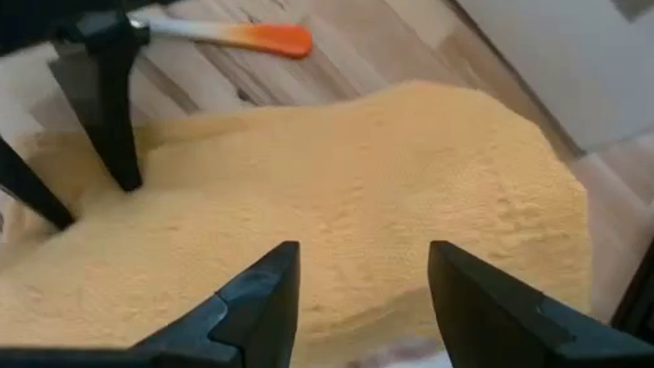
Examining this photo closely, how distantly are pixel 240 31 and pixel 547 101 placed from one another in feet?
0.761

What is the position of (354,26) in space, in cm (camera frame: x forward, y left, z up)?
(30.4, -2.0, 11.4)

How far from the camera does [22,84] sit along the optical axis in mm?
234

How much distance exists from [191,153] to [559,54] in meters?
0.254

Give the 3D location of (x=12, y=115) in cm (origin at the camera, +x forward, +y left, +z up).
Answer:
(23.0, 17.2, 3.7)

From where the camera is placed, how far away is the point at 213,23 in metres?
0.268

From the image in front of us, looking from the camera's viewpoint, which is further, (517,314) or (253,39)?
(253,39)

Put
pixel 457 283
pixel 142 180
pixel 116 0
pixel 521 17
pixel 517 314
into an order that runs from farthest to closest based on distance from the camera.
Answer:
1. pixel 521 17
2. pixel 142 180
3. pixel 116 0
4. pixel 457 283
5. pixel 517 314

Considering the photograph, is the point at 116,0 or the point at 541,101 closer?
the point at 116,0

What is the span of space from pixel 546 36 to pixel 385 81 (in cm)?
11.5

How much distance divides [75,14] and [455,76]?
251 millimetres

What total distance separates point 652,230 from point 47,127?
43.3cm

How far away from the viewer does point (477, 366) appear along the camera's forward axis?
82 mm

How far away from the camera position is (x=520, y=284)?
0.247ft

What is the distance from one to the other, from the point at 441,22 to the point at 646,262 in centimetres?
24.0

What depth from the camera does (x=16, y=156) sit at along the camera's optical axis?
0.177 meters

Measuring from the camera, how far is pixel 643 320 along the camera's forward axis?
10.58 inches

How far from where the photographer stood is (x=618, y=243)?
31.5 cm

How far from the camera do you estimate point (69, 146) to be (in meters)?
0.221

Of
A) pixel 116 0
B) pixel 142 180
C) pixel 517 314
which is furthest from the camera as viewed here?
pixel 142 180

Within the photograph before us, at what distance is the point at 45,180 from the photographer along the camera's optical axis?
0.211 m

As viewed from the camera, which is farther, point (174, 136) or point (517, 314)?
point (174, 136)

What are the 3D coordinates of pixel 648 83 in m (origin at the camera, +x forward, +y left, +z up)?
(0.248, -0.195, 0.061)
